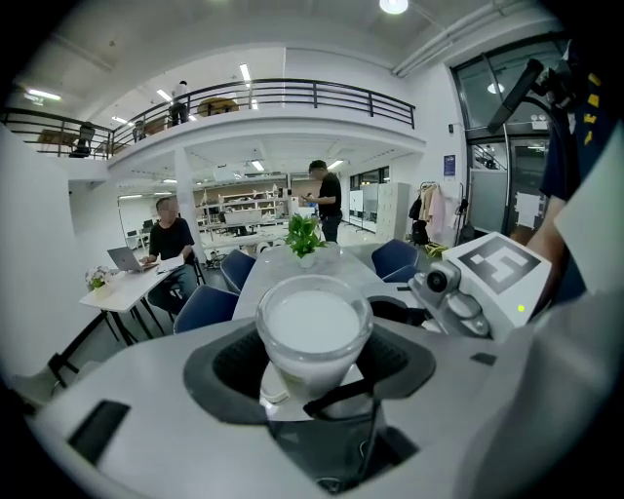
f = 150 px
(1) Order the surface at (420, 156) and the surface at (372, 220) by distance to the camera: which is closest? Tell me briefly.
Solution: The surface at (420, 156), I think.
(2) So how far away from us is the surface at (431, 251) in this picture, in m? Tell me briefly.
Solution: Depth: 2.57 meters.
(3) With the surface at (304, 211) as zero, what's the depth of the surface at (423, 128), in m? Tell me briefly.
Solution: About -3.47 meters.
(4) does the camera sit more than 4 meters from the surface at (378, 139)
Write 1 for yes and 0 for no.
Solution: 0
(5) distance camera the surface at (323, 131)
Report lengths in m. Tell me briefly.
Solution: Depth: 2.37 meters.
